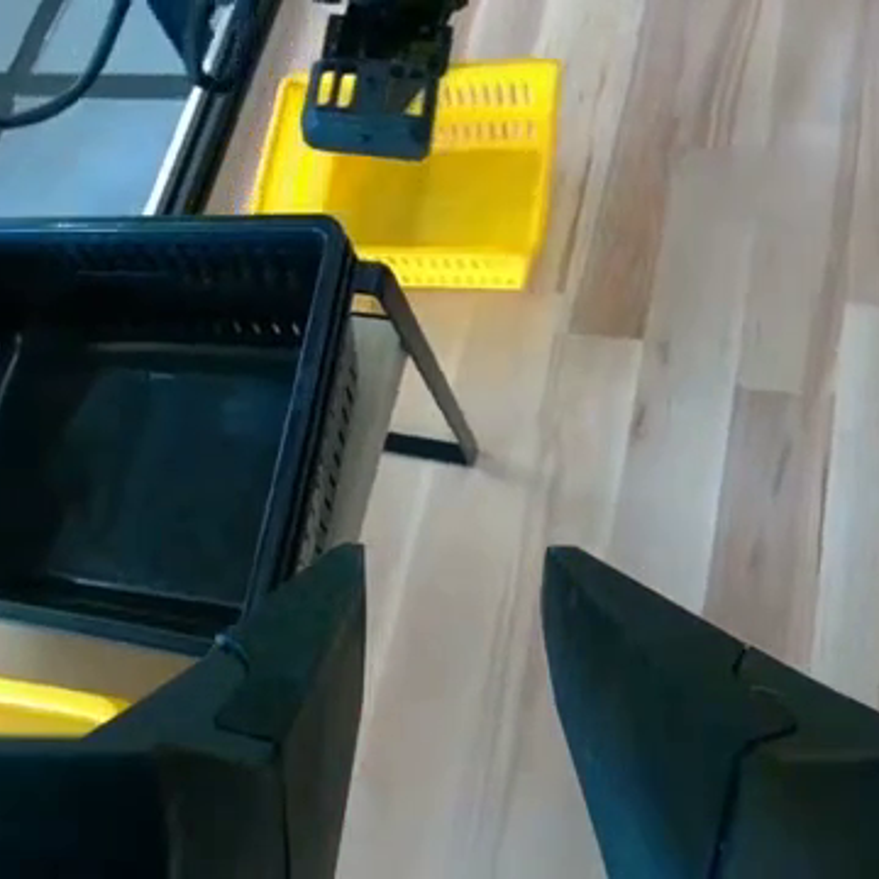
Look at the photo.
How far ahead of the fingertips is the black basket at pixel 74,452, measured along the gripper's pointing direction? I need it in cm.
15.8 centimeters.

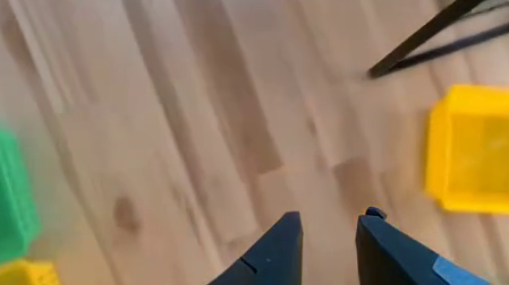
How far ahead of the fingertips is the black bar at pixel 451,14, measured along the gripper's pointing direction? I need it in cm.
15.0 centimeters.

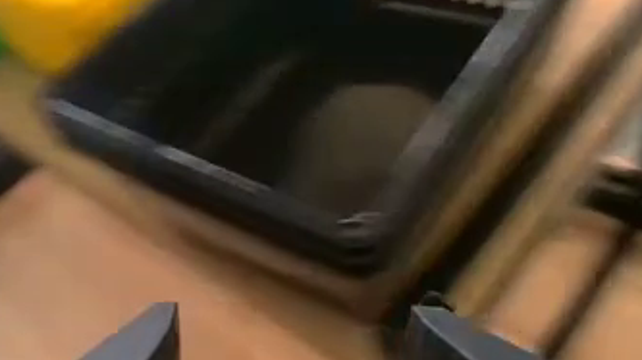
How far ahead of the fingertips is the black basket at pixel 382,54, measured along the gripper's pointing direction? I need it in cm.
15.8 centimeters.

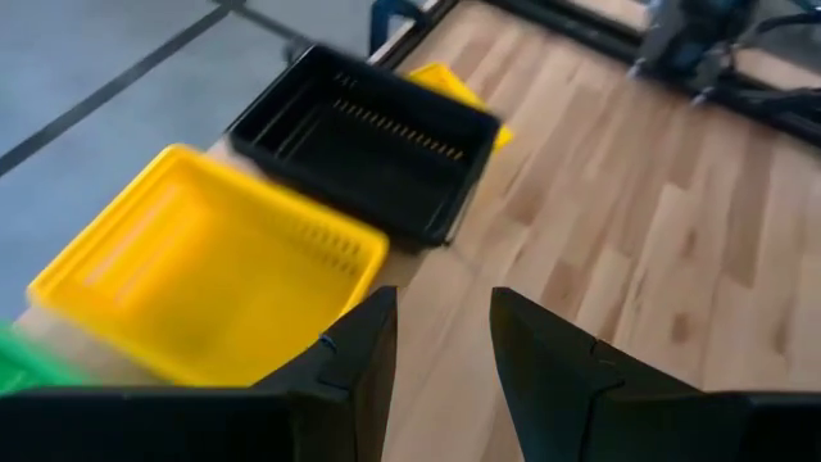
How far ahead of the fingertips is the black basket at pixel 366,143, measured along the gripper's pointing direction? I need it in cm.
25.5 centimeters.

